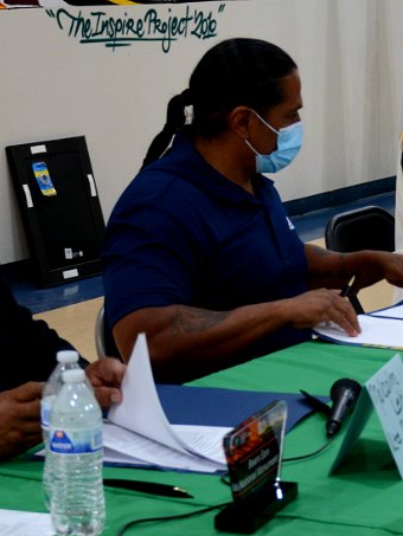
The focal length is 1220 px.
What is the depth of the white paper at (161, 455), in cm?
165.8
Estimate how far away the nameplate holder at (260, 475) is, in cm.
142.8
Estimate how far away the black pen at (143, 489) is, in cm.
153.1
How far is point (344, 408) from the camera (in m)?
1.816
